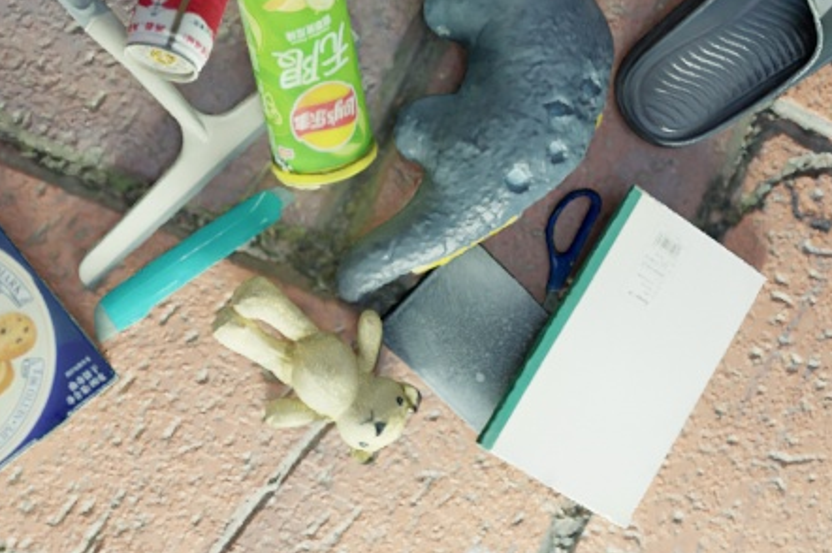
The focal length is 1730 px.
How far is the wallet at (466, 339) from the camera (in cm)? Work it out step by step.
Opposite edges: (410, 289), (511, 387)
True span across the line of sight ≈ 9.8 cm
Apparent span = sqrt((511 - 410)^2 + (387 - 289)^2) = 141 px
Depth = focal length * true span / apparent span = 1730 * 9.8 / 141 = 120.2 cm
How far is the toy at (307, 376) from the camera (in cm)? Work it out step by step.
Opposite edges: (214, 331), (419, 402)
True span across the line of sight ≈ 14.5 cm
Apparent span = sqrt((419 - 214)^2 + (402 - 331)^2) = 217 px
Depth = focal length * true span / apparent span = 1730 * 14.5 / 217 = 115.6 cm
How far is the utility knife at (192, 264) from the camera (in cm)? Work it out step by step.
Opposite edges: (95, 326), (287, 189)
True span across the line of sight ≈ 15.7 cm
Apparent span = sqrt((287 - 95)^2 + (326 - 189)^2) = 236 px
Depth = focal length * true span / apparent span = 1730 * 15.7 / 236 = 115.1 cm
